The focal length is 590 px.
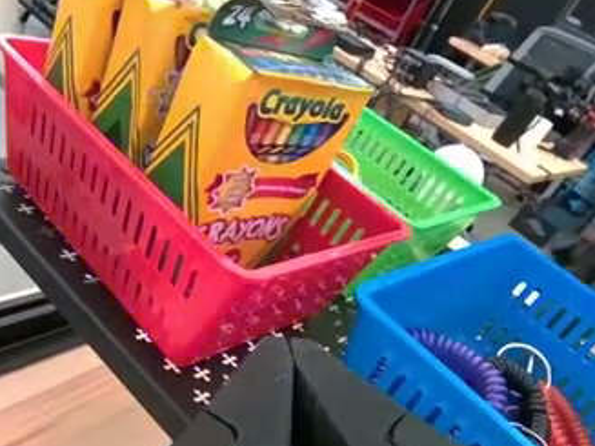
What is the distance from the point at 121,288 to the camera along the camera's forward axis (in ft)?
0.684

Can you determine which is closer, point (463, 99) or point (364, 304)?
point (364, 304)

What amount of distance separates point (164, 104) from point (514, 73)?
9.097 ft

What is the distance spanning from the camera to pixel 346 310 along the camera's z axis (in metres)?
0.287

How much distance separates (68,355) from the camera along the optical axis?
35.8 centimetres

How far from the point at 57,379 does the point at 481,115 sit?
6.052 feet

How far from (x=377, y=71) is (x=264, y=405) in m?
2.035

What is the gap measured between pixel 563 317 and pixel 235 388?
0.247 m

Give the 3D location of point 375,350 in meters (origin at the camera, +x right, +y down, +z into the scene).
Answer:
(0.024, 0.040, 0.185)

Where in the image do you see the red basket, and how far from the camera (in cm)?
(177, 246), 18.0 cm

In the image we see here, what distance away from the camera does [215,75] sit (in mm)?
188

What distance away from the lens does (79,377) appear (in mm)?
347

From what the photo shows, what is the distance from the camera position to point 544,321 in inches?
11.46

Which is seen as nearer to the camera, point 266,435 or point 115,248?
point 266,435

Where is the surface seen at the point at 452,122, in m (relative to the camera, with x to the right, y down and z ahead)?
(0.462, -0.300, 1.874)

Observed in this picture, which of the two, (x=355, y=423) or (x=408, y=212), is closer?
(x=355, y=423)

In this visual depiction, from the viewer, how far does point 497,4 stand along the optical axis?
442.2 centimetres

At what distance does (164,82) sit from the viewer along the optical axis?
0.676ft
